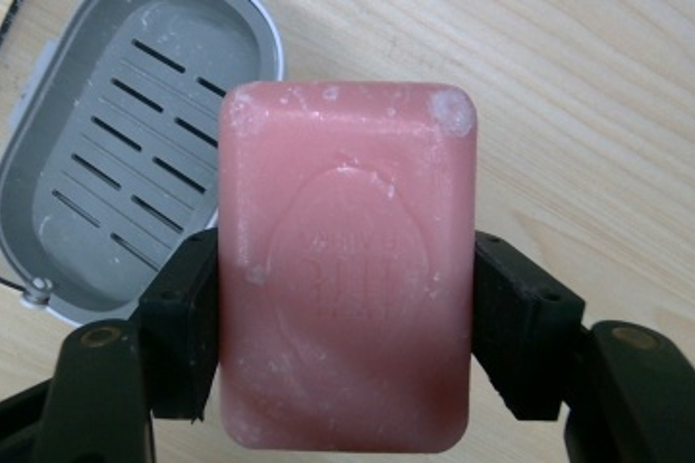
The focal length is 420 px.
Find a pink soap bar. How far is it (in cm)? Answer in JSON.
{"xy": [344, 261], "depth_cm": 7.8}
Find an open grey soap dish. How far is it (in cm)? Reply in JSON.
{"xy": [116, 145], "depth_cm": 15.7}
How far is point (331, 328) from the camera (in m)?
0.080
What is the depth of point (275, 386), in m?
0.082
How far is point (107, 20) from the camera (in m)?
0.150
